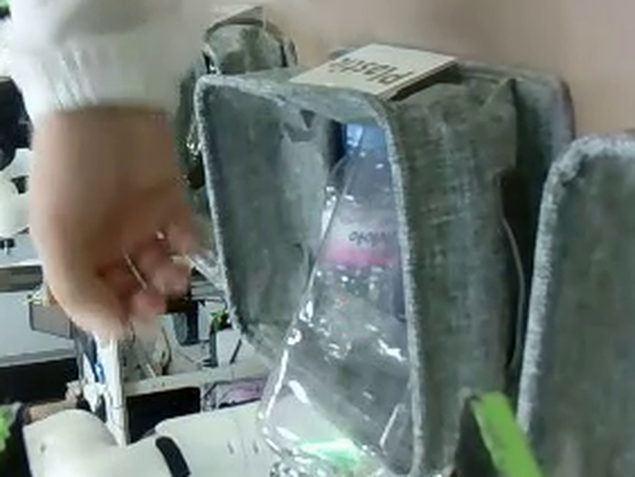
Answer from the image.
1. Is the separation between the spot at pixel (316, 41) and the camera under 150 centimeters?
yes
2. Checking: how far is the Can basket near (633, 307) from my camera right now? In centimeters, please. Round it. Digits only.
34
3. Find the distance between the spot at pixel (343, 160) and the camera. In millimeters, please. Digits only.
633
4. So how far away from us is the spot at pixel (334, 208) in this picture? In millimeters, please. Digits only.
629
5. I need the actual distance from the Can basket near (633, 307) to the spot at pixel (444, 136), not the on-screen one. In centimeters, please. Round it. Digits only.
12
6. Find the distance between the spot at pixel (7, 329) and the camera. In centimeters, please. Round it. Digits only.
532
